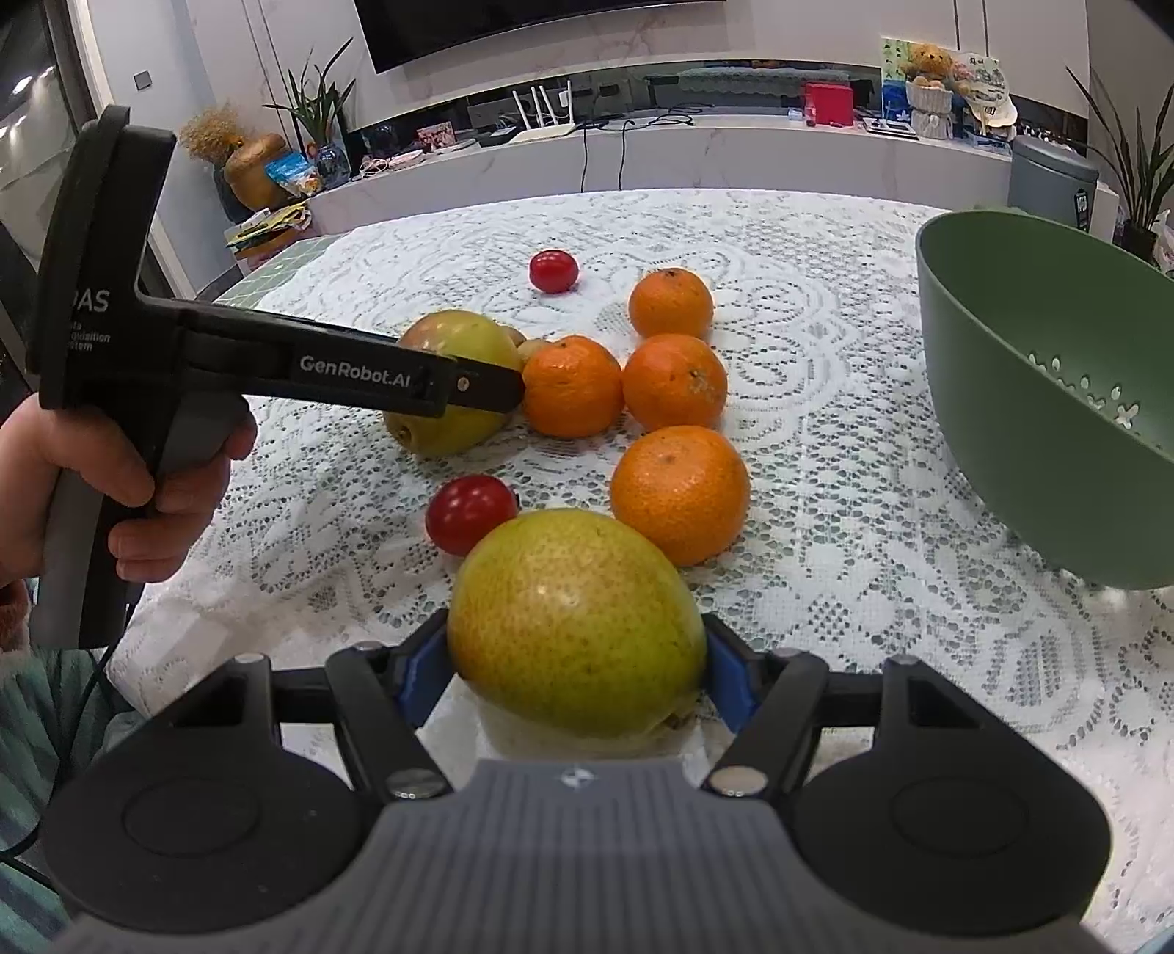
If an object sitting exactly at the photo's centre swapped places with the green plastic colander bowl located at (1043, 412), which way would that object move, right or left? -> right
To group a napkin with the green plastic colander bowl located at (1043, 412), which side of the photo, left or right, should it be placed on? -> right
